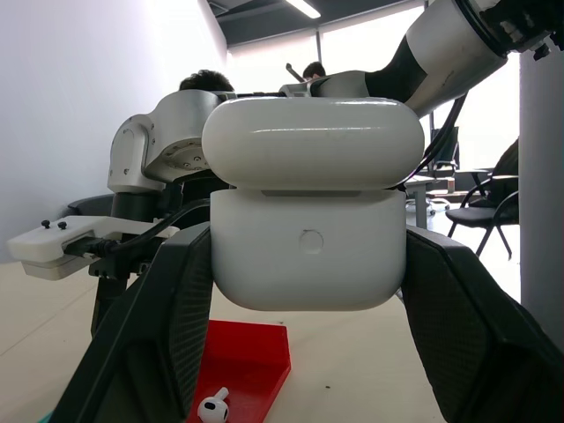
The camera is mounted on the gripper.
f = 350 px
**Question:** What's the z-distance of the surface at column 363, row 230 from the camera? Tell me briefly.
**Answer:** About 8.4 cm from the camera.

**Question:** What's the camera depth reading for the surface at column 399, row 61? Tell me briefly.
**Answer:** 28.7 cm, roughly.

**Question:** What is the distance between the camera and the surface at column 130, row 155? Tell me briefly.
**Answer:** Around 27.7 cm.

